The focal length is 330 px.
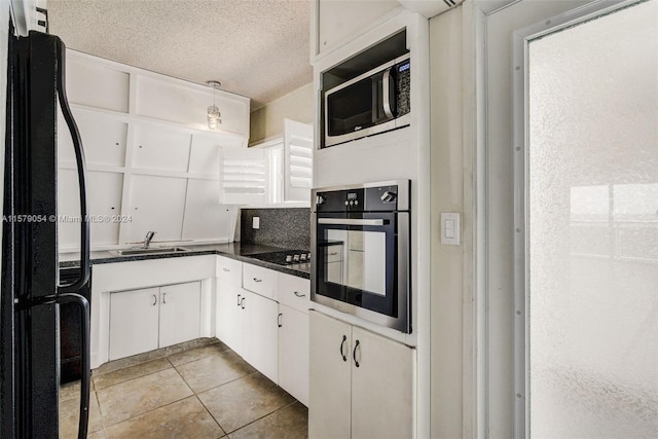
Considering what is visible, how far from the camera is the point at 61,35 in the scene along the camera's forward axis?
2303 mm

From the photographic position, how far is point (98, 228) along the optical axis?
9.73ft

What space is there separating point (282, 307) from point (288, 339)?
21 centimetres

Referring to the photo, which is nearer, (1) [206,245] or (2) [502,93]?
(2) [502,93]

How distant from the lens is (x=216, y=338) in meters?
3.27

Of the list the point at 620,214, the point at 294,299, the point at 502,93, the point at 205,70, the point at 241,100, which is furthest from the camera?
the point at 241,100

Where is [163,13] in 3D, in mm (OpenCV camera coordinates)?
(-1024, -1276, 2064)

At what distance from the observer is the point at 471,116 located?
1.20 meters

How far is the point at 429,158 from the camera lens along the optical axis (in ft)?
4.38

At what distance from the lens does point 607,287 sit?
0.96 meters

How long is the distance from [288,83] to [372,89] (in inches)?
73.7

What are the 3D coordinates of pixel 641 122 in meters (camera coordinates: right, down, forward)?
(0.85, -0.26, 0.90)

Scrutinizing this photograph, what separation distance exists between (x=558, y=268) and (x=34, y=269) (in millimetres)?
1446

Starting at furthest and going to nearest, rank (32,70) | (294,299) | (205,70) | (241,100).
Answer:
(241,100), (205,70), (294,299), (32,70)

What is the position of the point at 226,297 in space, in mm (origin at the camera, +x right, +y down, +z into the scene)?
(-920, 703, 2992)

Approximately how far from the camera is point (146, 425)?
2.02m

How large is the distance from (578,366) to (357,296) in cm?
81

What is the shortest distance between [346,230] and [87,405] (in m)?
1.10

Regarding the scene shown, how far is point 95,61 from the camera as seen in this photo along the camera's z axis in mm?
2646

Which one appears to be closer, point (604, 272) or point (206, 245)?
point (604, 272)

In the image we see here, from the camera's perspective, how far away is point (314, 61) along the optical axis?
1.78 m

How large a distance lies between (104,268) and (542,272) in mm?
2874

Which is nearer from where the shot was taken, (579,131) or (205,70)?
(579,131)
